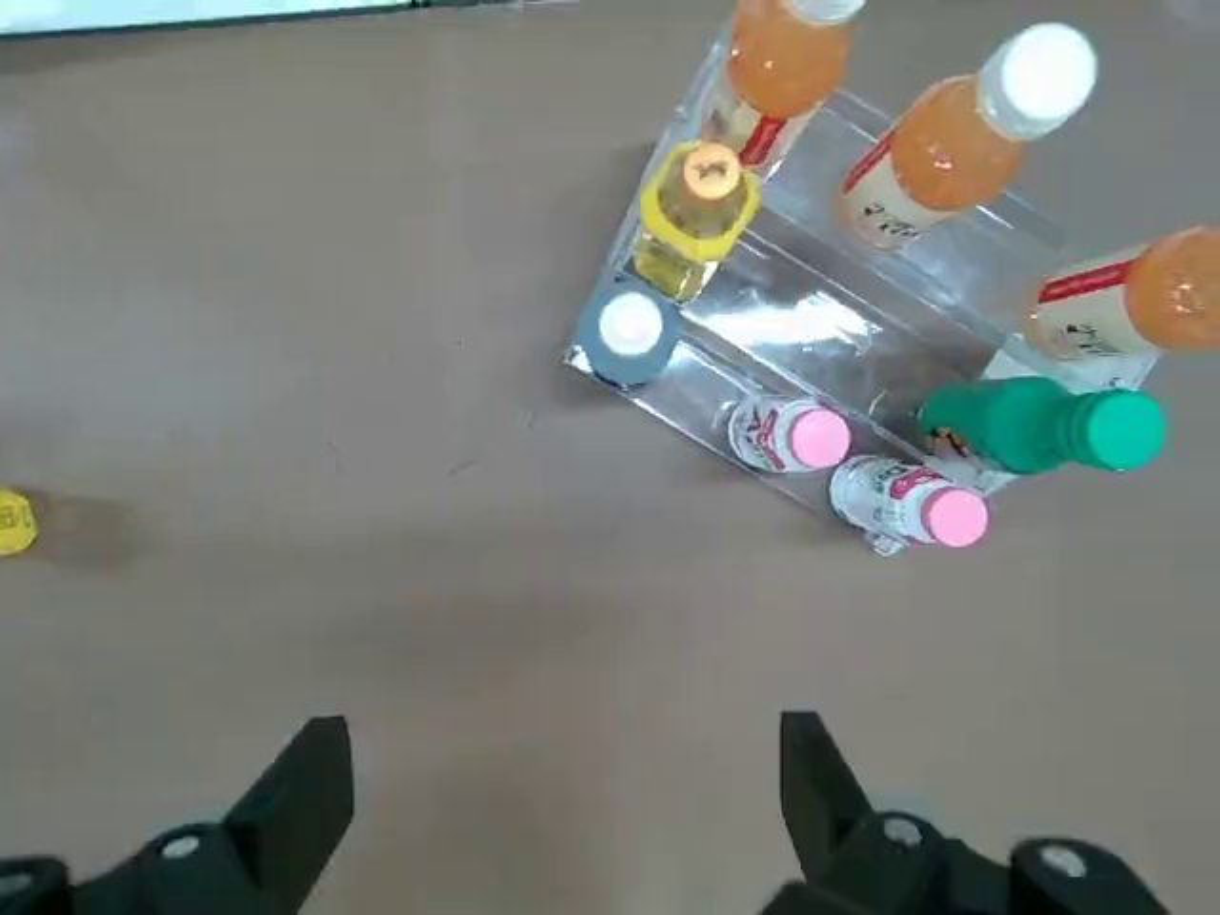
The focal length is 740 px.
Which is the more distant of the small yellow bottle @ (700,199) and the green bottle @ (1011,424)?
Of the pair the small yellow bottle @ (700,199) and the green bottle @ (1011,424), the one farther out is the green bottle.
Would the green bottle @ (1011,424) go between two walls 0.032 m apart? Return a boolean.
False
